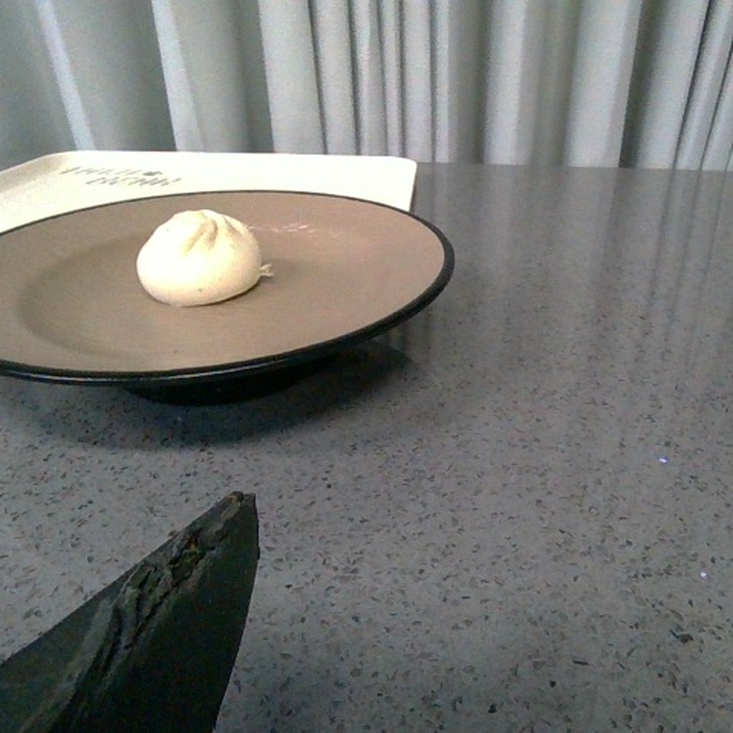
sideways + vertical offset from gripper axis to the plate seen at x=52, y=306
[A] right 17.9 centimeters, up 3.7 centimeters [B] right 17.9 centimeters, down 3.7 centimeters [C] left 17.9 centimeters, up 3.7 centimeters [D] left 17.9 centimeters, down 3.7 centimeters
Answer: D
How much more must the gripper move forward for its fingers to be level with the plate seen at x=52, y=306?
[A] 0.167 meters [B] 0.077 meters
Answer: A
